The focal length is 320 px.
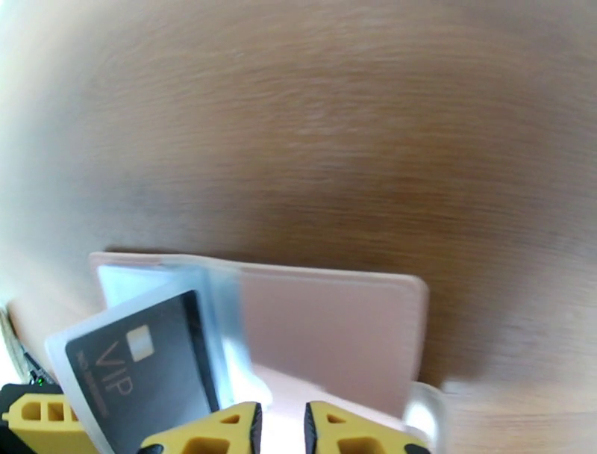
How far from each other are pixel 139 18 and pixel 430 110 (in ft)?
0.422

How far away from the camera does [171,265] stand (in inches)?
4.91

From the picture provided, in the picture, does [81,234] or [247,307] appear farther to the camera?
[81,234]

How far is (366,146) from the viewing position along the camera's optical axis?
0.084m

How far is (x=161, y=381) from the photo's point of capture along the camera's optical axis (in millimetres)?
99

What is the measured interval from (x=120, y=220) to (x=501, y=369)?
0.170 meters

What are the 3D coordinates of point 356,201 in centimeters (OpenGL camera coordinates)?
(1.8, 1.4, -8.9)

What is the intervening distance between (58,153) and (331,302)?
0.180 meters

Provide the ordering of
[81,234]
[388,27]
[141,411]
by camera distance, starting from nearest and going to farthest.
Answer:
[388,27] → [141,411] → [81,234]

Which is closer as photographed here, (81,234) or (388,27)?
(388,27)

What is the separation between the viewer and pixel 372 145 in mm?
83

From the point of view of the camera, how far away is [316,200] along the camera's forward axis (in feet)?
0.308

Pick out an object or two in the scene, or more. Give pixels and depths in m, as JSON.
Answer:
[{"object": "dark grey VIP credit card", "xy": [142, 366], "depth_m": 0.092}]

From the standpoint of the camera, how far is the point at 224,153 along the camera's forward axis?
101 mm

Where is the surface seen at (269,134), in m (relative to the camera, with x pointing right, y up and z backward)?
(-0.007, 0.036, -0.093)

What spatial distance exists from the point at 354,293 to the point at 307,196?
0.108ft

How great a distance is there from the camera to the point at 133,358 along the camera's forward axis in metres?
0.090

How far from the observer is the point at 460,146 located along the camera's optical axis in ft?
0.240
